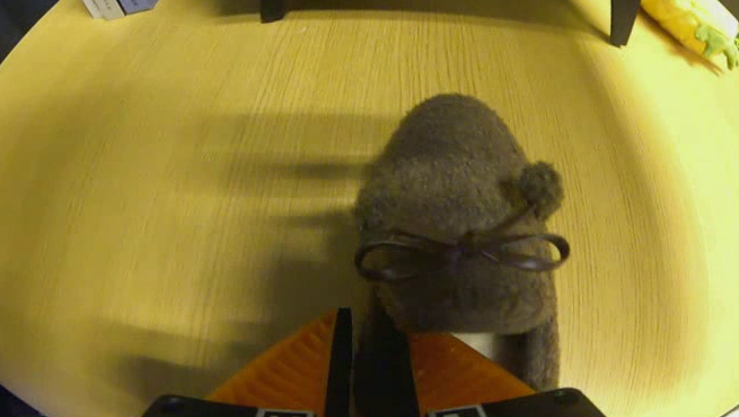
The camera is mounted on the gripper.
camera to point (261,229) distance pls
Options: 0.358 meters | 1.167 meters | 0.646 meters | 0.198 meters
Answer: 0.198 meters
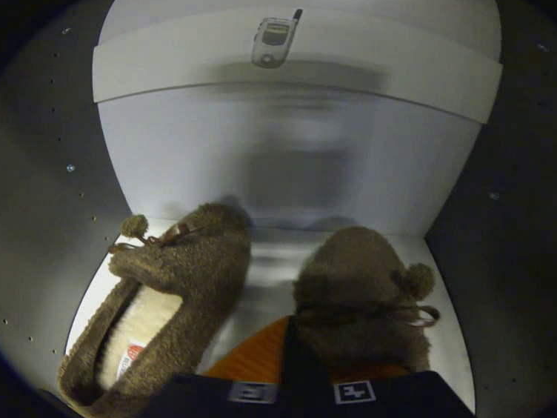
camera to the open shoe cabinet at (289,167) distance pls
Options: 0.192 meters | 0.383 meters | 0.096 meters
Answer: 0.192 meters
